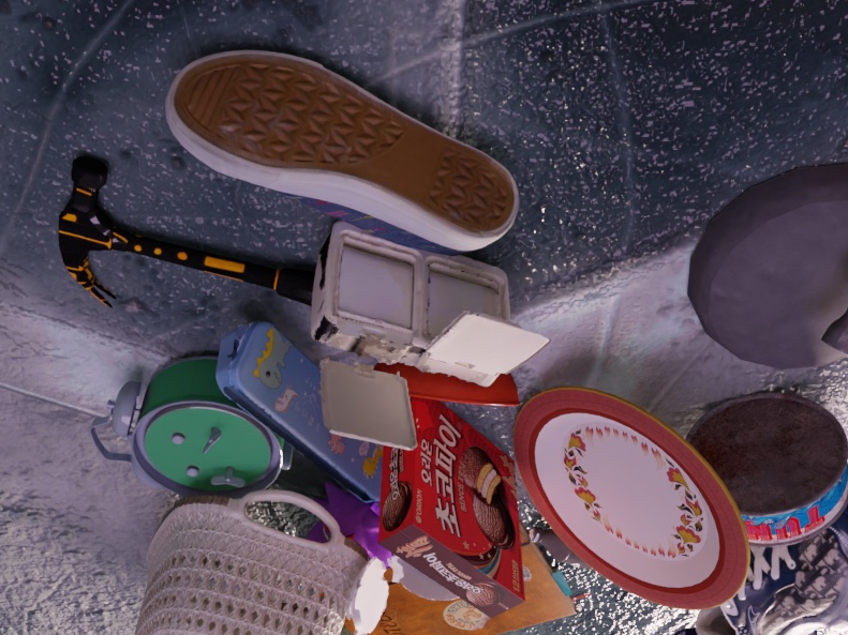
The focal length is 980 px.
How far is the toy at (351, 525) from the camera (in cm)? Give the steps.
Edge pixels: (313, 528), (392, 556)
Real size across the view ≈ 7.8 cm
Apparent size = sqrt((392 - 313)^2 + (556 - 528)^2) = 84 px
Distance from the camera = focal length * real size / apparent size = 980 * 7.8 / 84 = 91.0 cm
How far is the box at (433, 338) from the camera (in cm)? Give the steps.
Edge pixels: (312, 338), (548, 339)
Real size across the view ≈ 16.0 cm
Apparent size = sqrt((548 - 312)^2 + (339 - 338)^2) = 236 px
Distance from the camera = focal length * real size / apparent size = 980 * 16.0 / 236 = 66.4 cm
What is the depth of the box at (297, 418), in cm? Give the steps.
Edge pixels: (221, 341), (380, 466)
Real size across the view ≈ 16.4 cm
Apparent size = sqrt((380 - 221)^2 + (466 - 341)^2) = 202 px
Distance from the camera = focal length * real size / apparent size = 980 * 16.4 / 202 = 79.6 cm
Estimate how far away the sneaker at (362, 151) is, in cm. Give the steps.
Edge pixels: (171, 84), (518, 200)
Real size across the view ≈ 24.5 cm
Apparent size = sqrt((518 - 171)^2 + (200 - 84)^2) = 366 px
Distance from the camera = focal length * real size / apparent size = 980 * 24.5 / 366 = 65.6 cm
